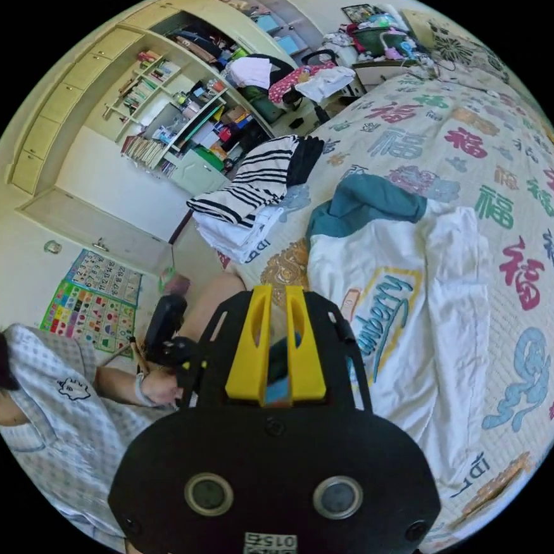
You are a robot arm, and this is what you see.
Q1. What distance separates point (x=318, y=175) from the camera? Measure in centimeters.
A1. 41.6 centimeters

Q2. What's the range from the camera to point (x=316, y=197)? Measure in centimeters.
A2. 39.0 centimeters

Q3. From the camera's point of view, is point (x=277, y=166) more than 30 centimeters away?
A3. yep

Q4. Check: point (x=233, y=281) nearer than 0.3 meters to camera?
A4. nope

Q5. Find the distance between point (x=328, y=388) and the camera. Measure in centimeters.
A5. 5.7 centimeters

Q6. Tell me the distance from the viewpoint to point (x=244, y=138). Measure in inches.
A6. 63.2 inches

